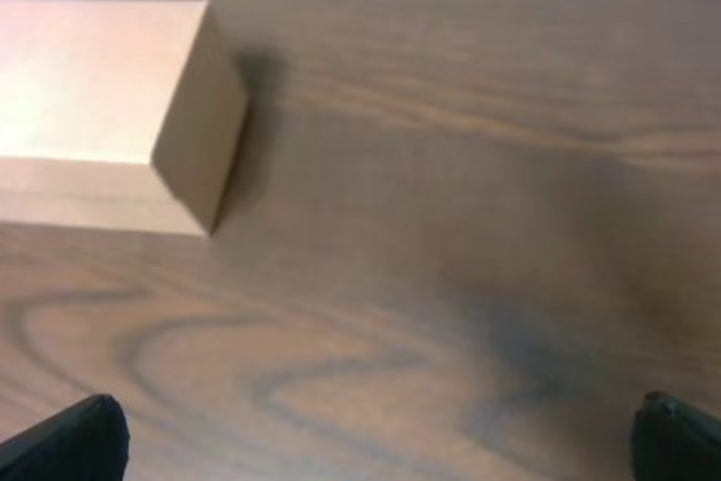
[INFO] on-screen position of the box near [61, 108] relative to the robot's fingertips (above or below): Above.
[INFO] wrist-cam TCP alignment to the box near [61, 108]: 188mm left; 17mm up.
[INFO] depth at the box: 310mm.
